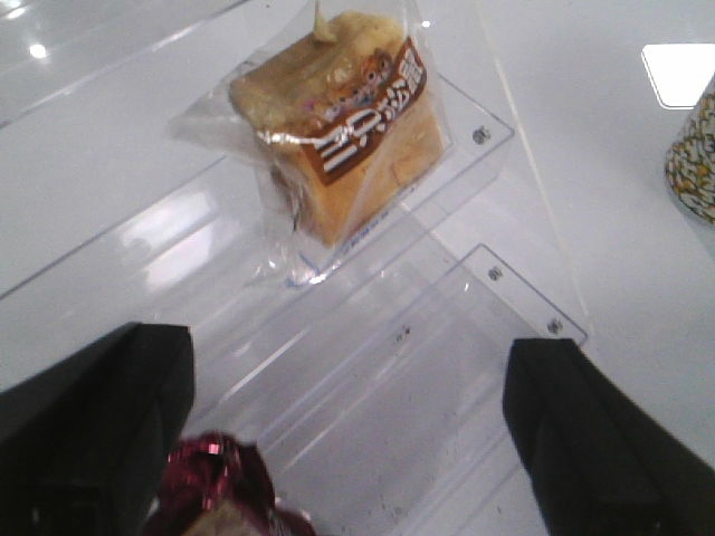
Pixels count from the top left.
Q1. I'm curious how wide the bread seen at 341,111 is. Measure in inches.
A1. 2.5

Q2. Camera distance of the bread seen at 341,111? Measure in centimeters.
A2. 18.6

